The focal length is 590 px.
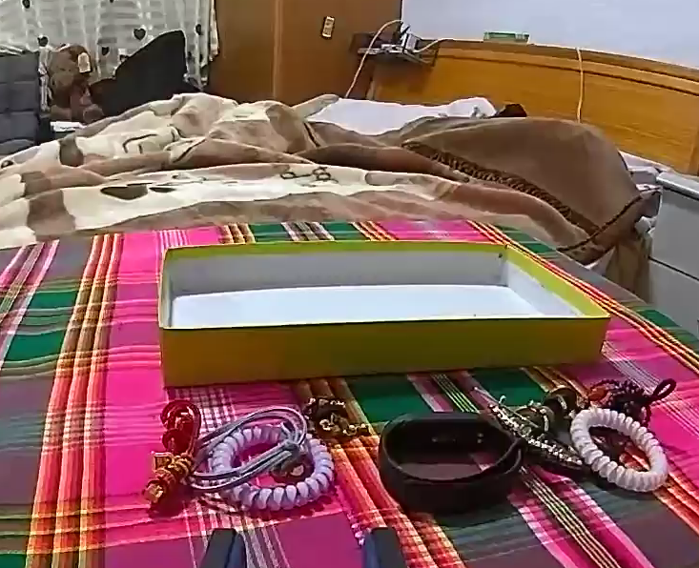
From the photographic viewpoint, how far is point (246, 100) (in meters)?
2.429

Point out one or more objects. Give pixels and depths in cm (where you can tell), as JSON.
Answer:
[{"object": "empty yellow box", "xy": [382, 347], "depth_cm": 32.3}, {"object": "white coil band", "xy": [620, 450]}, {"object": "plaid tablecloth", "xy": [10, 537], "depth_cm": 18.2}, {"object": "red charm", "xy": [171, 445], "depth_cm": 23.7}, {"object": "black wristband", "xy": [447, 456], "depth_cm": 26.1}, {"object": "brown blanket", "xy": [124, 184]}]

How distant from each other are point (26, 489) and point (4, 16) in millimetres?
2741

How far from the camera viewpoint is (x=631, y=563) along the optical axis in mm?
197

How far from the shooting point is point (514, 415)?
0.299m

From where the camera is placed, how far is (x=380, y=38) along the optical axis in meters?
2.174

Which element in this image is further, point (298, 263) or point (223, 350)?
point (298, 263)

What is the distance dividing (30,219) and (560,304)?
0.778 m

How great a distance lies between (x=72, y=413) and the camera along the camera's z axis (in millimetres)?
266

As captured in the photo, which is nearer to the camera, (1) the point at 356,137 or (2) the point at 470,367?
(2) the point at 470,367

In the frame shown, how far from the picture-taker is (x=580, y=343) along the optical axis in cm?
36.1

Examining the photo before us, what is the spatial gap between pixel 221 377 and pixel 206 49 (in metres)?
2.716

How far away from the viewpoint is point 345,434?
269 millimetres

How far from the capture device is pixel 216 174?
3.854 ft

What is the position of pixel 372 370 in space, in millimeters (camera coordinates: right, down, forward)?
(13, 48, 327)

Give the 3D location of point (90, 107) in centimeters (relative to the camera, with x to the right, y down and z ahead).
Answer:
(-110.1, -81.5, 231.0)

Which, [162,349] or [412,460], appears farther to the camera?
[162,349]

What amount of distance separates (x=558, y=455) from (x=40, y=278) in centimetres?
41.8
